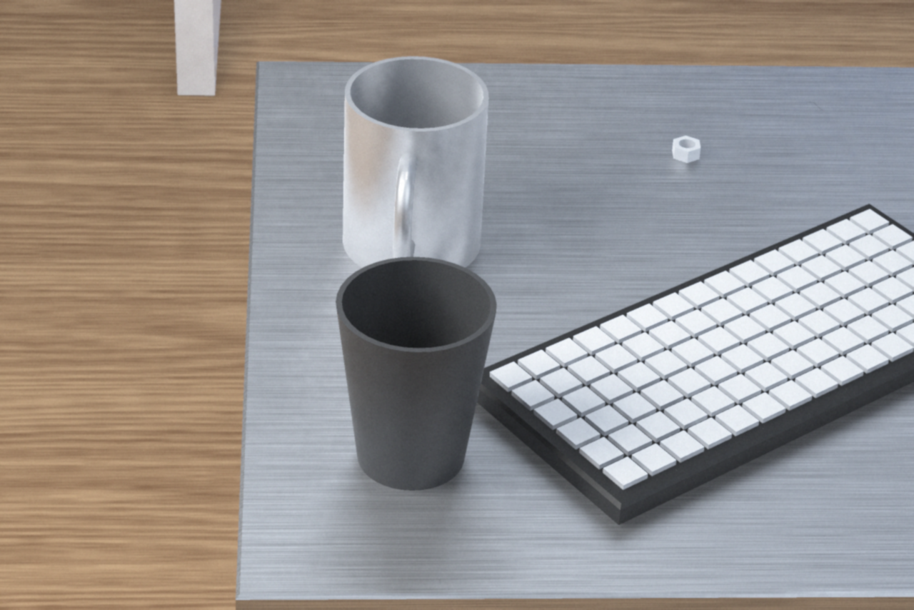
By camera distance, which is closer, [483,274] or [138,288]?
[483,274]

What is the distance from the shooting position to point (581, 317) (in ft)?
4.374

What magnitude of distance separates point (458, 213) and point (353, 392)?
188 millimetres

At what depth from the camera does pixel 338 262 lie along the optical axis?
53.81 inches

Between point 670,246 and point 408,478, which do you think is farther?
point 670,246

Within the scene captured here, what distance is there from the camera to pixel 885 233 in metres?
1.383

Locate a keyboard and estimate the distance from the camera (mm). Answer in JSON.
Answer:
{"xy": [717, 366], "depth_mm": 1274}

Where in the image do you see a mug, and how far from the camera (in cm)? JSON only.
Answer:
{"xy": [414, 168], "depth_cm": 129.3}

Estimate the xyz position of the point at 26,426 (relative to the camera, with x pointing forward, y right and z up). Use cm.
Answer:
(224.2, -40.7, -11.5)

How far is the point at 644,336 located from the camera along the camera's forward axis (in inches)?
50.91

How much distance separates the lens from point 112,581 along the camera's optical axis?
207.6 cm

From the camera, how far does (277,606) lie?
114.5 centimetres

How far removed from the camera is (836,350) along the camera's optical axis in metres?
1.293

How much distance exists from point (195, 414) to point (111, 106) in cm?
57.0

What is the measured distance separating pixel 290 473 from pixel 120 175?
142.7 centimetres

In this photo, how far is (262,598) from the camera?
3.747ft

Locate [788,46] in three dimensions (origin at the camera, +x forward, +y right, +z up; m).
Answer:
(2.880, 0.402, 0.313)

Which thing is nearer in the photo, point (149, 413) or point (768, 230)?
point (768, 230)

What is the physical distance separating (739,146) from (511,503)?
0.376 m
